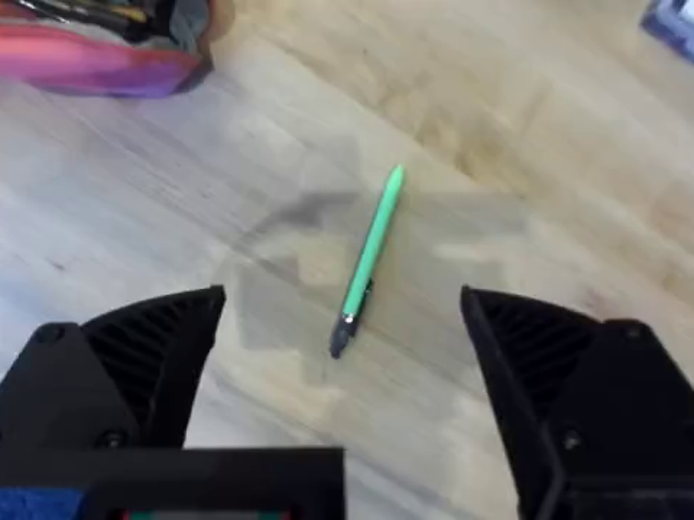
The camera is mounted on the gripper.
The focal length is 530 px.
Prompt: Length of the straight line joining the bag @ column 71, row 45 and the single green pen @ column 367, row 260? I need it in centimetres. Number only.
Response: 22.5

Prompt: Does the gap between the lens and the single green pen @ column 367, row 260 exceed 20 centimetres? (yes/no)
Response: Yes.

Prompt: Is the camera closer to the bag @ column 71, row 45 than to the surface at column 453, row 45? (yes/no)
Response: Yes.

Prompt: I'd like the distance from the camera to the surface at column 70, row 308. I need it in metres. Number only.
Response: 0.370

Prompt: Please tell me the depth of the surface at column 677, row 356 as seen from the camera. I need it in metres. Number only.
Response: 0.415

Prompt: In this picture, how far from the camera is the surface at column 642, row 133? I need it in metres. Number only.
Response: 0.399

